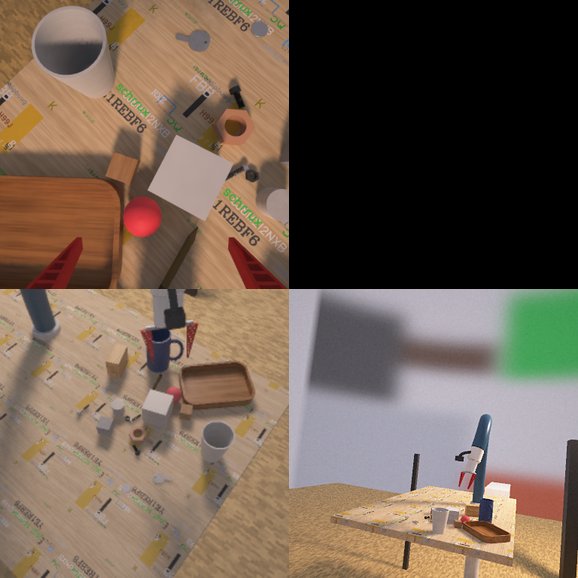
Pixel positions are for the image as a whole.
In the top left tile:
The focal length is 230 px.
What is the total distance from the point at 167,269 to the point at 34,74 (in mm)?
300

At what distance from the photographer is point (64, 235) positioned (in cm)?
28.2

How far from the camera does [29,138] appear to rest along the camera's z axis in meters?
0.30

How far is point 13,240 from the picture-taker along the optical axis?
28.6 centimetres

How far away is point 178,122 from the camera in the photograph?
0.29 metres

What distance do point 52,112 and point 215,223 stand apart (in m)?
0.25

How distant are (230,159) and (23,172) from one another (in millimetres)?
260

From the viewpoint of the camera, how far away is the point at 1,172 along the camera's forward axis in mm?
301

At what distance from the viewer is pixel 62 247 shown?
28.0 cm

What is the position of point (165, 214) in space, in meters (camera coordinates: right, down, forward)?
(0.026, 0.084, 0.279)

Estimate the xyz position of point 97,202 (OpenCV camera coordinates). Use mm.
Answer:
(-57, 71, 283)

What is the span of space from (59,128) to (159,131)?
13.0 cm

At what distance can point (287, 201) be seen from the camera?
0.24 meters

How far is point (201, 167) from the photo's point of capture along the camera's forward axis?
0.22 meters

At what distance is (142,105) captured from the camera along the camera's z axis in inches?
11.68

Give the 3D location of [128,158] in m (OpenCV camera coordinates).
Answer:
(-0.018, 0.016, 0.261)

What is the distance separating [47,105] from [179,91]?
0.17 m
